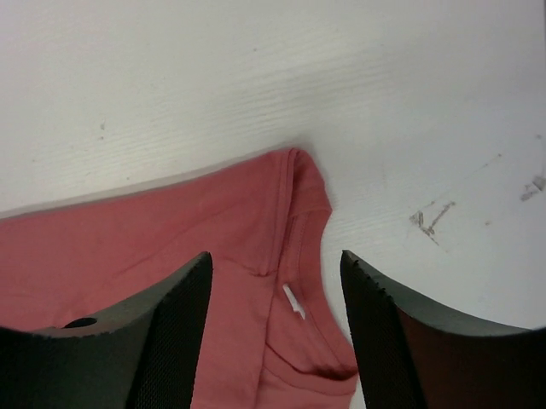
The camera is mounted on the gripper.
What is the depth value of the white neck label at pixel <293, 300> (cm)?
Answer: I'd estimate 29.1 cm.
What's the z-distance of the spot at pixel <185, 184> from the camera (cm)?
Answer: It's about 27.4 cm away.
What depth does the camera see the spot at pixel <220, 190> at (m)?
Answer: The camera is 0.271 m from the spot at pixel <220, 190>.
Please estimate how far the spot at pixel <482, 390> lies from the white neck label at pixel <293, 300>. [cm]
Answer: Somewhere around 24.6 cm.
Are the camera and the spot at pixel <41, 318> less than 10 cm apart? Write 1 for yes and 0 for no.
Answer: 0
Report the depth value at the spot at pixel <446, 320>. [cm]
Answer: About 7.3 cm.
